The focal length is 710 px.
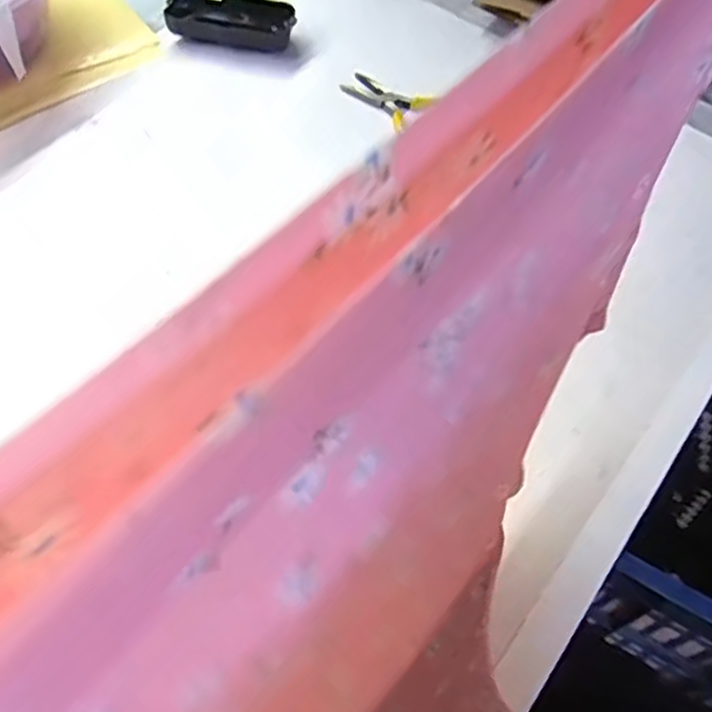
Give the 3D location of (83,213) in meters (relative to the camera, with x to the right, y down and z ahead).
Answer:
(-0.199, -0.103, 0.509)

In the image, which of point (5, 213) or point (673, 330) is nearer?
point (5, 213)

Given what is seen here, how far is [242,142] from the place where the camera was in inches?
22.46

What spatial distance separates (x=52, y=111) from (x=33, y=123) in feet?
0.061

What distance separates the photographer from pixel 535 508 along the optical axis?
1.366 ft

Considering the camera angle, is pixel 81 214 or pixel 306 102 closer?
pixel 81 214

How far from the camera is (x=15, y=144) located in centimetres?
53.6

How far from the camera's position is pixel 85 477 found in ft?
0.265

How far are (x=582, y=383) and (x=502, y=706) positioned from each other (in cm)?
21.0

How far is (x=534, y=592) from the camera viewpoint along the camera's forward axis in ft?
1.291

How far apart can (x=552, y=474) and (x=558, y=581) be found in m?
0.064

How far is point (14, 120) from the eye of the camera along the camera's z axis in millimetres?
552

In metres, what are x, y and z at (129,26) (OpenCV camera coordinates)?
(-0.203, -0.295, 0.633)

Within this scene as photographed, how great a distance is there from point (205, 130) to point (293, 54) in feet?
0.402

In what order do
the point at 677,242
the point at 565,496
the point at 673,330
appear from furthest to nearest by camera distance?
the point at 673,330 > the point at 677,242 > the point at 565,496

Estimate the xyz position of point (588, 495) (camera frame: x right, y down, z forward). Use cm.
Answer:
(14.2, 8.5, 43.6)

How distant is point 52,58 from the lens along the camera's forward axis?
591mm

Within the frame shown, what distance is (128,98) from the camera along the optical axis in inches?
22.93

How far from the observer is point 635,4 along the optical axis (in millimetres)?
136

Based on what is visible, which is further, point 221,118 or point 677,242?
point 677,242

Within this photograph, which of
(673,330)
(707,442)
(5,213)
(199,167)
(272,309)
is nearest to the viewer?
(272,309)

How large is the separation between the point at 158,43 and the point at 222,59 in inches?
2.44

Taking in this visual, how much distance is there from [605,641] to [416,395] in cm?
87.9
